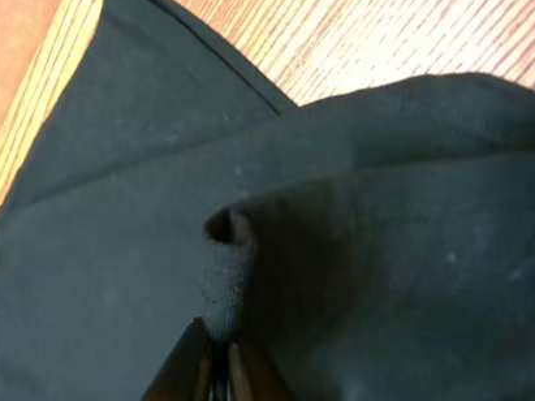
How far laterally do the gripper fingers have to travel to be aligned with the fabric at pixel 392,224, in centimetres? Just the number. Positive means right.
7.2
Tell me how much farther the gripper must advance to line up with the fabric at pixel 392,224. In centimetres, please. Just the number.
8.2
